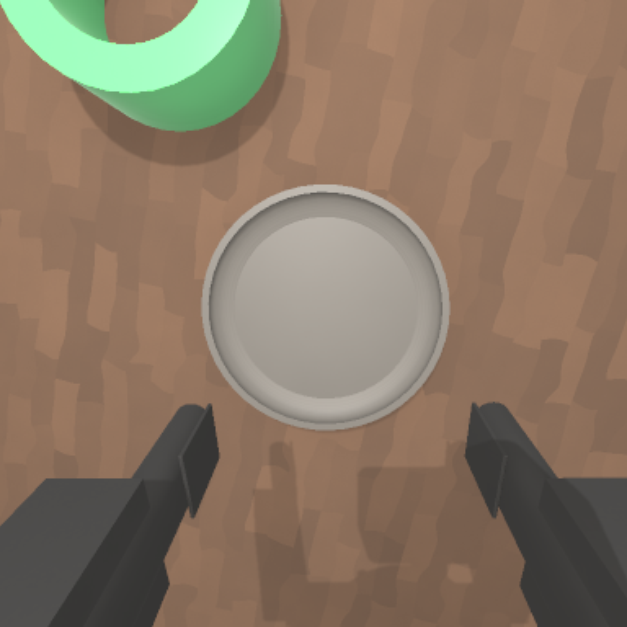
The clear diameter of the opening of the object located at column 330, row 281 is 129 mm.
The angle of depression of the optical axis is 80°.
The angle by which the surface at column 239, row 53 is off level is 90°.
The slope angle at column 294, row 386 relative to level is 2°.
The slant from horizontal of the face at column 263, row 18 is 90°.
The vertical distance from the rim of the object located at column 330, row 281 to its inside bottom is 9 mm.
